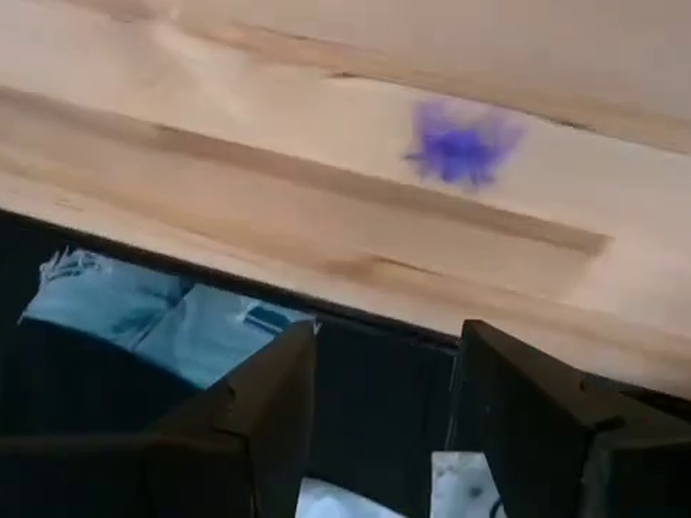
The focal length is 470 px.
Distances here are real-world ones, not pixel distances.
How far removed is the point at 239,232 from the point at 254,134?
2.37 inches

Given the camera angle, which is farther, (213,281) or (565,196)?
(213,281)

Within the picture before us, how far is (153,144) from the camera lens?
0.532 ft

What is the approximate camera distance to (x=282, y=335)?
95mm

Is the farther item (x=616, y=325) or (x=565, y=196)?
(x=616, y=325)

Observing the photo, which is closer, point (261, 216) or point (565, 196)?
point (565, 196)

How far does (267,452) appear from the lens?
0.213 feet

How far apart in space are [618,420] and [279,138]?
0.114 metres

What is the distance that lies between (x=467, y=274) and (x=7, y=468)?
0.501ft

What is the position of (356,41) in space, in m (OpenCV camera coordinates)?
(0.003, -0.050, 0.107)

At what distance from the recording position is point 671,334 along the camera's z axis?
0.163 meters

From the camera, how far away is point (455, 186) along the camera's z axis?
136 mm

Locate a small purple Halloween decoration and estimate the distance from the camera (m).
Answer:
(462,144), 0.122 m

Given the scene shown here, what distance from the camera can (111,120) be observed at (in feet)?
0.517

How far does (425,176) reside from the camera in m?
0.136

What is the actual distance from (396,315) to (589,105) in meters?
0.131

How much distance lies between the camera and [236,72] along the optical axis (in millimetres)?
125

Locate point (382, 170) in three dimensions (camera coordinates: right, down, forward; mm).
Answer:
(11, -26, 139)
